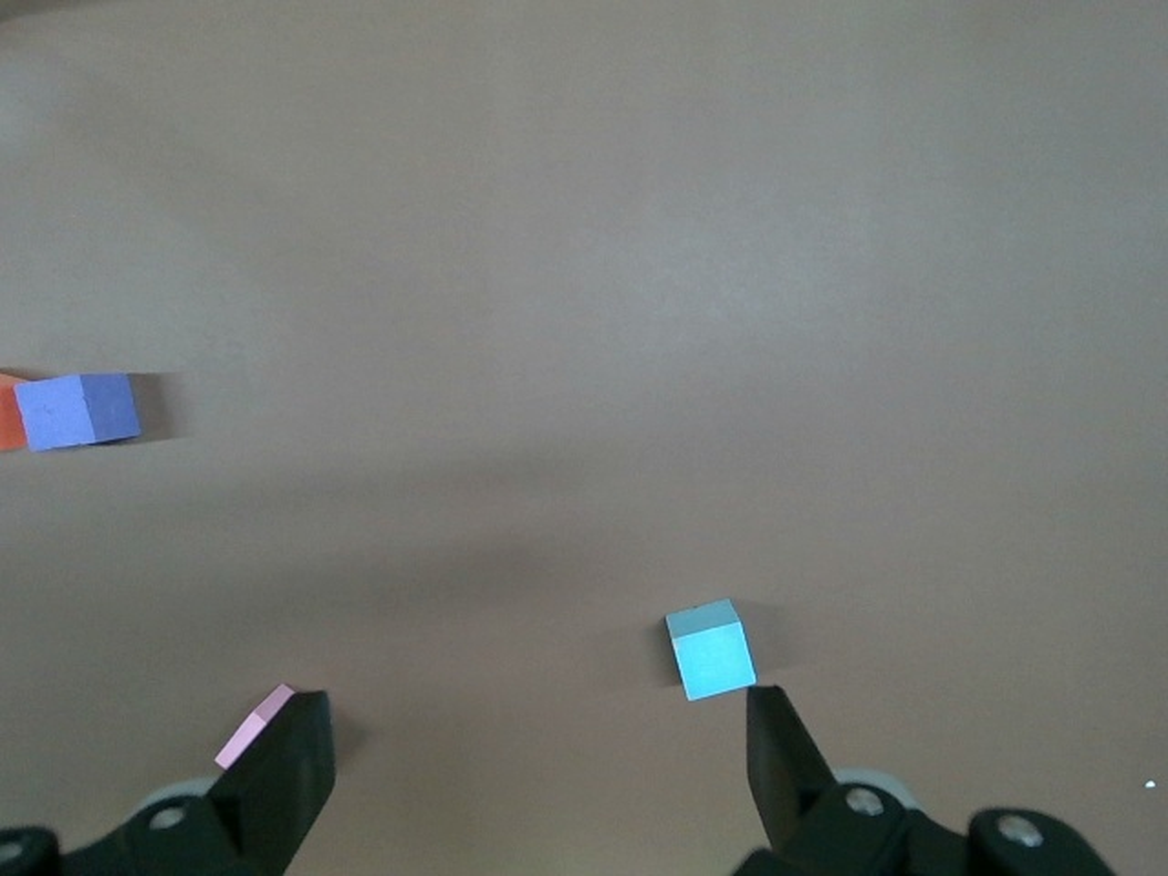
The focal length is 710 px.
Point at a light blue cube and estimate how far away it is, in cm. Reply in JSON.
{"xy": [707, 634], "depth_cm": 60.7}
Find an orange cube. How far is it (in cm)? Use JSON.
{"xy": [13, 438], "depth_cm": 62.4}
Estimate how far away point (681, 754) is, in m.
0.679
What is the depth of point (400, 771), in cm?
68.9
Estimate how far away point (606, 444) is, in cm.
64.2
